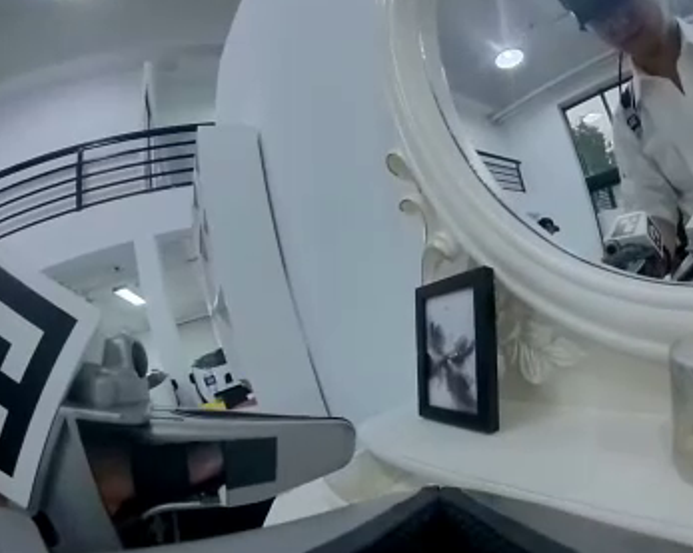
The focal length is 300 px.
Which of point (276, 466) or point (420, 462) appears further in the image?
point (420, 462)

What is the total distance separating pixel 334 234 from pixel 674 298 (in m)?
0.687

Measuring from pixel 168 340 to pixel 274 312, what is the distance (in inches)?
96.04

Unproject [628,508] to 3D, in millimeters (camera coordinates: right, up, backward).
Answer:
(140, -117, -80)

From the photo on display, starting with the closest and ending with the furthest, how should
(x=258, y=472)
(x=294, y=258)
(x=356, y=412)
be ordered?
(x=258, y=472), (x=356, y=412), (x=294, y=258)

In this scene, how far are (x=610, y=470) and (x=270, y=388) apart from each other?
118.8cm

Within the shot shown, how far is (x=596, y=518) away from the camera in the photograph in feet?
0.295

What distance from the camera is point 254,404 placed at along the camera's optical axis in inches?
48.59

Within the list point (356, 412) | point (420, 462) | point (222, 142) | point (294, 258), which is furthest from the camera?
point (222, 142)

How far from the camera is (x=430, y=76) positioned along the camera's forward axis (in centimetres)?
35.3

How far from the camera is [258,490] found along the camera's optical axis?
10.7 centimetres

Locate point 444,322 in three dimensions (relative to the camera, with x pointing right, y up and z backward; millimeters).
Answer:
(102, -47, -306)

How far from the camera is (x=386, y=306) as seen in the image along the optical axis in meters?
0.584

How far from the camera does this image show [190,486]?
101 mm

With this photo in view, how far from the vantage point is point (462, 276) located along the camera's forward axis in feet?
0.934

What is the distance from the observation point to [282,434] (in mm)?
117

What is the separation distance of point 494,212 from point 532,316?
0.107 metres

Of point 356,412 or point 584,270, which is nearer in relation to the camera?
point 584,270

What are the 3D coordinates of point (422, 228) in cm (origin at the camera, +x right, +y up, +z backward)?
(9.1, 6.2, -37.3)

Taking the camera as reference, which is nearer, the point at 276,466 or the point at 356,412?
the point at 276,466

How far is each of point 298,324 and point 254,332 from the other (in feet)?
0.578

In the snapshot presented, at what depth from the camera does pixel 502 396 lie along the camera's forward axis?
0.275 metres

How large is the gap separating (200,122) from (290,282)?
3.264 meters
